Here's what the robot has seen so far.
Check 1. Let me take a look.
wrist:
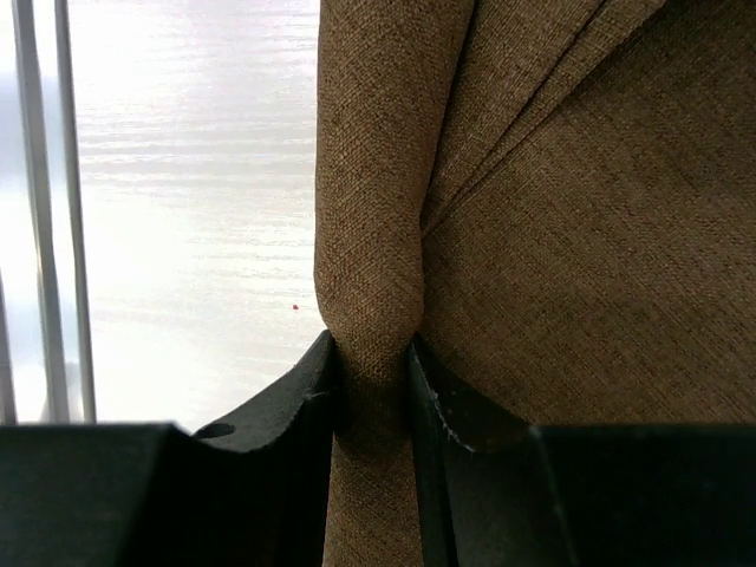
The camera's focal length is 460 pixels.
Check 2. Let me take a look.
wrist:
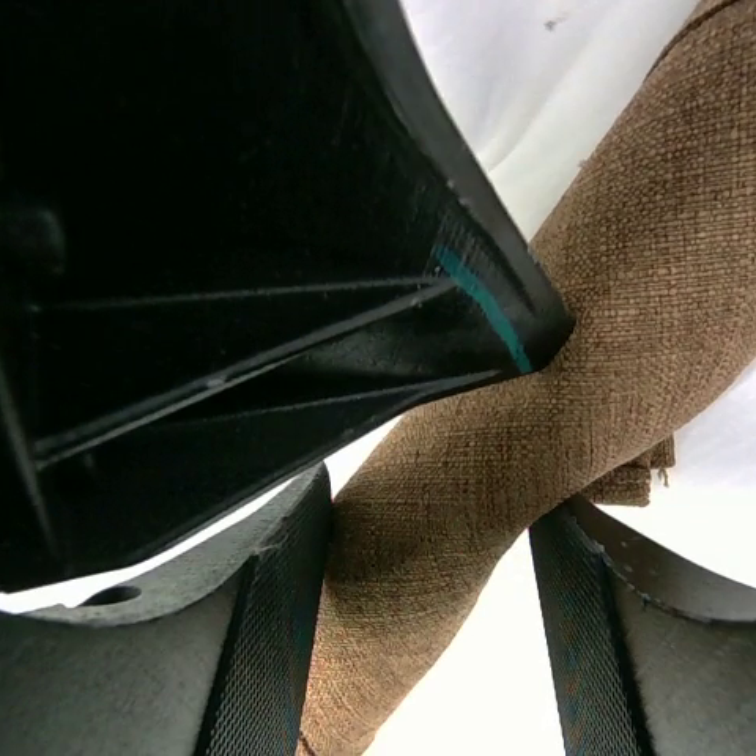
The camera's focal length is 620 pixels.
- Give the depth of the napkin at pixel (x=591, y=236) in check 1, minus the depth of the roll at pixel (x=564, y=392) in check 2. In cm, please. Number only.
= 2.7
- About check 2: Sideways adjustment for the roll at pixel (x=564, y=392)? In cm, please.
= right 2.4
